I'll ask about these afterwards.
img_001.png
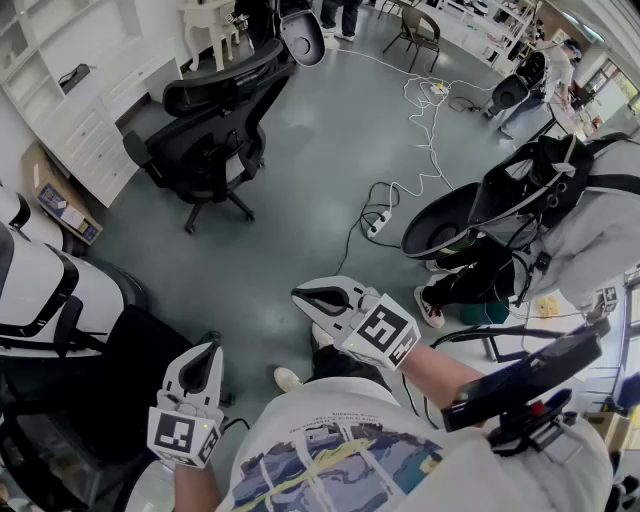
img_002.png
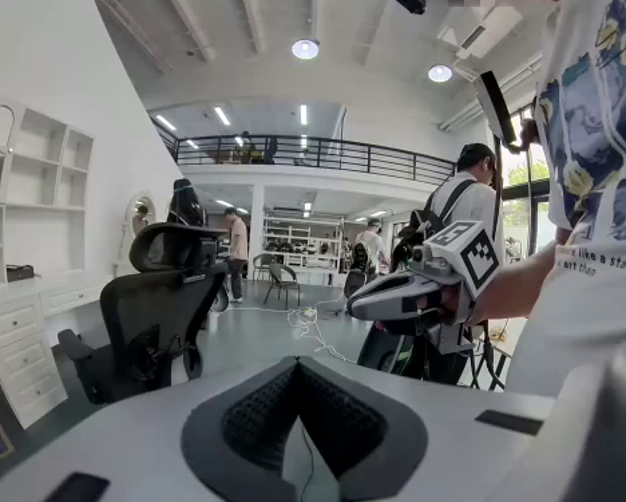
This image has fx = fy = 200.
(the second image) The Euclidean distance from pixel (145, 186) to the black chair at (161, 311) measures 2.4 meters.
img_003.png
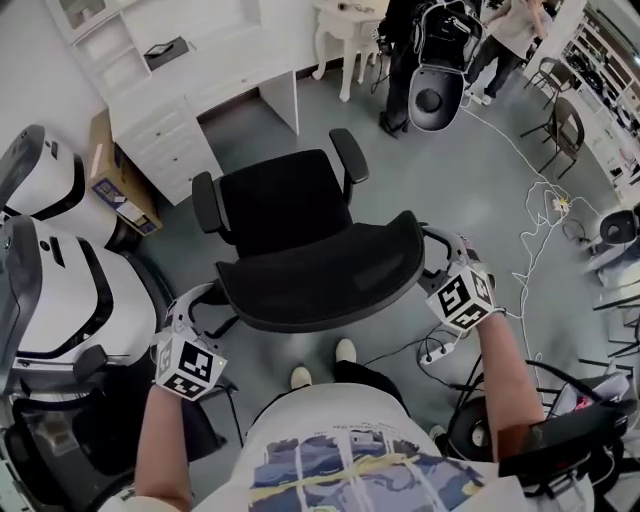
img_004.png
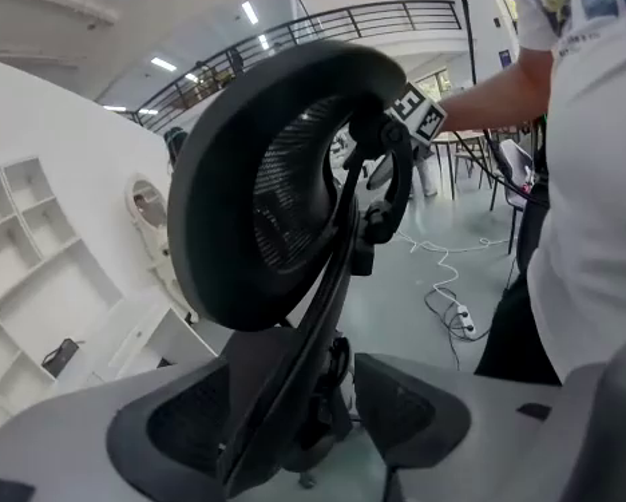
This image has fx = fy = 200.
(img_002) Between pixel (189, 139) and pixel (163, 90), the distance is 1.9 meters.
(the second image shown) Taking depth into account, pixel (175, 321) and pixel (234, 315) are 2.1 meters apart.
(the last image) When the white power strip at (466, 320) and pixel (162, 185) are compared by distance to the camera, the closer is the white power strip at (466, 320).
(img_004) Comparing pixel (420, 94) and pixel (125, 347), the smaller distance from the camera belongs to pixel (420, 94).
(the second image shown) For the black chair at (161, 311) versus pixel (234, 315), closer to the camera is the black chair at (161, 311).
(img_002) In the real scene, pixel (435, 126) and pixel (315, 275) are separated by 5.8 meters, point to point.
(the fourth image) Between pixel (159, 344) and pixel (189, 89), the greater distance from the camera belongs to pixel (189, 89).
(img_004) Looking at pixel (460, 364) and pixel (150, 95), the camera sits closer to pixel (460, 364).
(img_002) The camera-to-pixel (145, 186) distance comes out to 2.0 meters.
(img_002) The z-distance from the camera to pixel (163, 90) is 4.1 meters.
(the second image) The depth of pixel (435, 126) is 5.2 meters.
